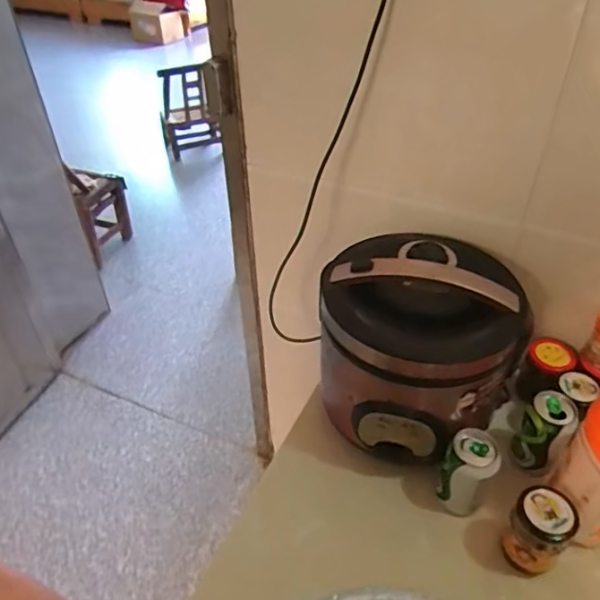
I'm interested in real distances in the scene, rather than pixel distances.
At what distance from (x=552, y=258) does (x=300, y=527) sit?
19.37 inches

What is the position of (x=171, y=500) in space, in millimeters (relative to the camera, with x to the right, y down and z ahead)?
(-311, 485, 1293)

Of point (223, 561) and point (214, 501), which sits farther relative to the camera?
point (214, 501)

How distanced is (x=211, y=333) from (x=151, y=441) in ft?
1.36

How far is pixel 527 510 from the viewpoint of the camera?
597 millimetres

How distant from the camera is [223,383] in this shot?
156.7 centimetres

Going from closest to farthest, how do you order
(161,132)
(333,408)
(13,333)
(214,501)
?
1. (333,408)
2. (214,501)
3. (13,333)
4. (161,132)

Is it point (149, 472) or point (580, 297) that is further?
point (149, 472)

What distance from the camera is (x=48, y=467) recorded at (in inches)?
52.99

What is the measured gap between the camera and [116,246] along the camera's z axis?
197.0cm

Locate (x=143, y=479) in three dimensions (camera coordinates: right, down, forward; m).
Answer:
(-0.393, 0.451, 1.341)

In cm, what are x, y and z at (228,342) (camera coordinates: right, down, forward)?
(-22.3, 13.3, 167.4)

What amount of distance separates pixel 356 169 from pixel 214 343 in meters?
1.00

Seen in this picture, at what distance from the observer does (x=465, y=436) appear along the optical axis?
25.75 inches

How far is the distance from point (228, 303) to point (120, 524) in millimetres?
790

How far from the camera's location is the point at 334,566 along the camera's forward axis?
681 mm

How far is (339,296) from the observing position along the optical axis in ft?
2.29

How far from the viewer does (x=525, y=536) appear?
1.985 feet

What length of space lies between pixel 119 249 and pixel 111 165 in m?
0.88

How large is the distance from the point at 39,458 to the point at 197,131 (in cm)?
156.0

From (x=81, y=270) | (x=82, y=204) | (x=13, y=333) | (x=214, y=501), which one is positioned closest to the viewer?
(x=214, y=501)

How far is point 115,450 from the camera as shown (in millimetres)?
1401

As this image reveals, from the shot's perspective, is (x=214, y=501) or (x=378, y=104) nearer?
(x=378, y=104)
